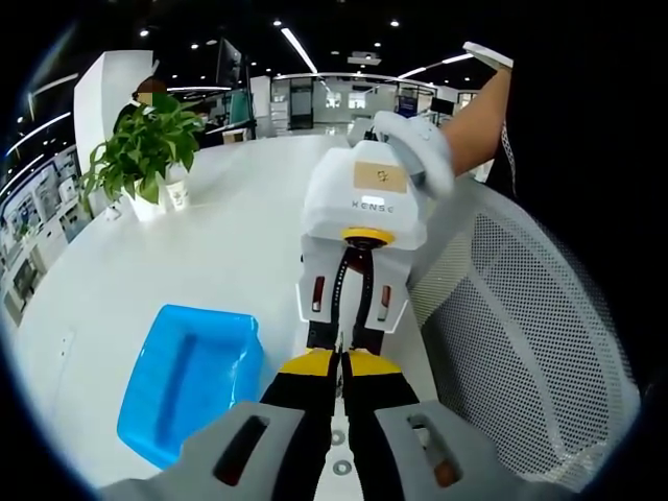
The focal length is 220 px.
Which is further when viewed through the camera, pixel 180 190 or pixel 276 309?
pixel 180 190

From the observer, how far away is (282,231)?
1.295ft

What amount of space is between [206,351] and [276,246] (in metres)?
0.205

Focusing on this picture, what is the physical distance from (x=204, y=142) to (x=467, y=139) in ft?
6.521

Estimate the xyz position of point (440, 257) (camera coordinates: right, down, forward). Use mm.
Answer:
(145, 7, 286)

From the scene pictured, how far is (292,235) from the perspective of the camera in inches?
15.21

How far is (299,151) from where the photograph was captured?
0.961m

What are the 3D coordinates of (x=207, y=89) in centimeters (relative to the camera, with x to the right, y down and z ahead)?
(-343.6, -428.5, 382.9)

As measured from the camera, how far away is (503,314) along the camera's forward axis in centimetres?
17.2

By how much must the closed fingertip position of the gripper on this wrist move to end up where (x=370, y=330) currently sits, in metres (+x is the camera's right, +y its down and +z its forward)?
(0.020, -0.002, 0.037)

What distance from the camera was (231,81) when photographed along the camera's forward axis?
1137mm

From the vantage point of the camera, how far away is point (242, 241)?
367mm

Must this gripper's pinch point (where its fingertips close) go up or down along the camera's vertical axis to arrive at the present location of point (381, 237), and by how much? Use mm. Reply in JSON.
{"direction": "up", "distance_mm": 67}

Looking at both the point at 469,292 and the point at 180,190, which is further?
the point at 180,190

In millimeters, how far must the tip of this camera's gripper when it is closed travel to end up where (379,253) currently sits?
74

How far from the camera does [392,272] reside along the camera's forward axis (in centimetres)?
15.5

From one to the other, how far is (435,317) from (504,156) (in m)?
0.230

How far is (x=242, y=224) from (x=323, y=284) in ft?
1.063

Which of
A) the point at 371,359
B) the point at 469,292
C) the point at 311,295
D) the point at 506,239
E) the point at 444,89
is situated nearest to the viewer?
the point at 371,359

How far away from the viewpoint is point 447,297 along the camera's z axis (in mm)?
263

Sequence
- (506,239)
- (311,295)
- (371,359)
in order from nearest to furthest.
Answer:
1. (371,359)
2. (311,295)
3. (506,239)

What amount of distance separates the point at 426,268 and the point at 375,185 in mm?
220

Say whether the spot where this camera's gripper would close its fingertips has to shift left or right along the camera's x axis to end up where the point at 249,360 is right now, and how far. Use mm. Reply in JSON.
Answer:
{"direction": "left", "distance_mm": 80}

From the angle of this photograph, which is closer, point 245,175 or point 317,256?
point 317,256

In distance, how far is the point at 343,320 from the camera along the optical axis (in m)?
0.247

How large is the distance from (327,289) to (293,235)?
246mm

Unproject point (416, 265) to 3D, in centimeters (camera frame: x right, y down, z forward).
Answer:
(11.9, 2.0, 31.5)
